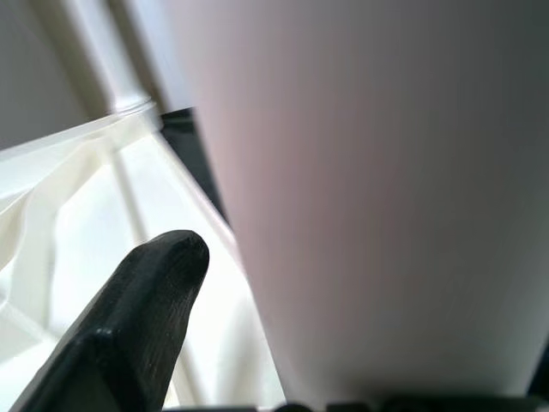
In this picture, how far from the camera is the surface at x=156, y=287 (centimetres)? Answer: 7.0
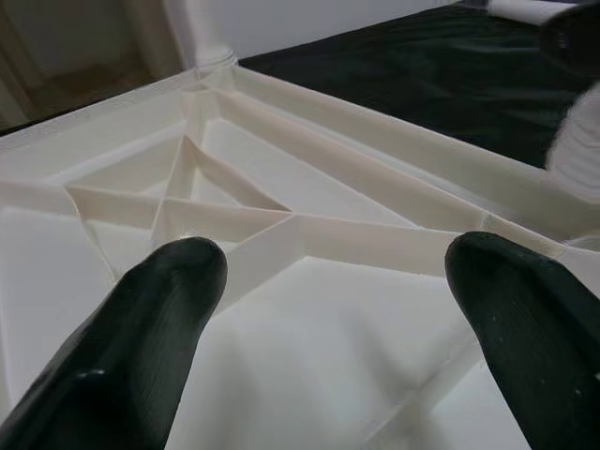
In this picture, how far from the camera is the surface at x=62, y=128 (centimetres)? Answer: 34.9
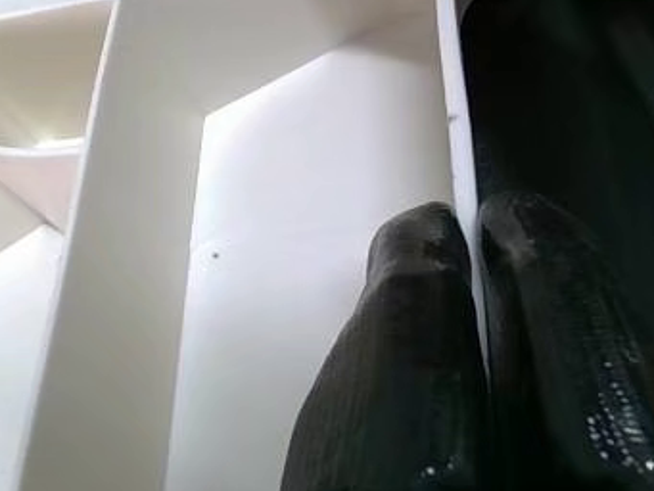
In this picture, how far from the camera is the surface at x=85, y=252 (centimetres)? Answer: 12.4
